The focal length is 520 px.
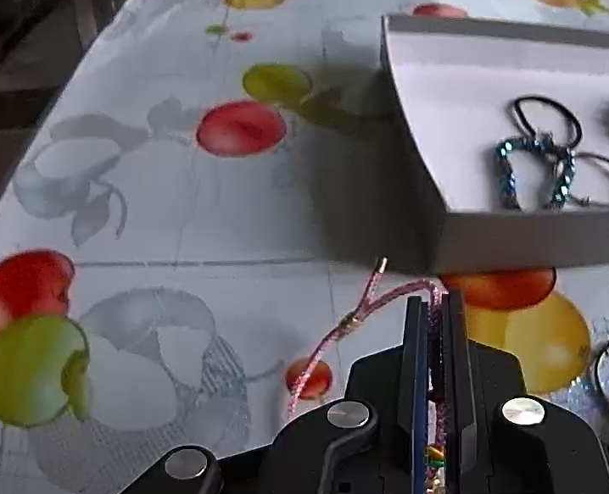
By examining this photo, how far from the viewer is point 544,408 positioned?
0.077 metres

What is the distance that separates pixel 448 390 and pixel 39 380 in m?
0.164

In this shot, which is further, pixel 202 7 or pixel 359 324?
pixel 202 7

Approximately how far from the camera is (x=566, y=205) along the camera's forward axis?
0.770 feet

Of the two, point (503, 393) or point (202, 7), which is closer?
point (503, 393)

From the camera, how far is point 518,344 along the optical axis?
188 mm

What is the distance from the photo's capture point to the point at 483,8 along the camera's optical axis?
41.8 centimetres

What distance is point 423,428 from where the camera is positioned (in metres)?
0.081

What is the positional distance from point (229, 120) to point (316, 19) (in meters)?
0.155

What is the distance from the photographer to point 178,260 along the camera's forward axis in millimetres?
223

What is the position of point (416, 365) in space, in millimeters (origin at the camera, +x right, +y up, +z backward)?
(20, -22, -93)

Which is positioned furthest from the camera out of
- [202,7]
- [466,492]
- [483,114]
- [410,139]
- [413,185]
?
[202,7]

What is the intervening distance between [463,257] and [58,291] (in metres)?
0.174

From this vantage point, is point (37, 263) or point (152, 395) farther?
point (37, 263)

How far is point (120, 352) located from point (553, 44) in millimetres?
330

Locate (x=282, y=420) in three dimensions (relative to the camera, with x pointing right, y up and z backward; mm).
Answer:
(-10, -59, -173)

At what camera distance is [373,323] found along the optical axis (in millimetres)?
199

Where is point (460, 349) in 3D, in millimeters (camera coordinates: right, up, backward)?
(29, -20, -96)

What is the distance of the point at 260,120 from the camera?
0.293 metres

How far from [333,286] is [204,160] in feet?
0.346

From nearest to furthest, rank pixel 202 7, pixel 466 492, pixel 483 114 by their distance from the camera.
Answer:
pixel 466 492 < pixel 483 114 < pixel 202 7

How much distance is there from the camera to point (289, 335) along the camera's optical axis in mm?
197

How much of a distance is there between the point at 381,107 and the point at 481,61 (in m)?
0.090
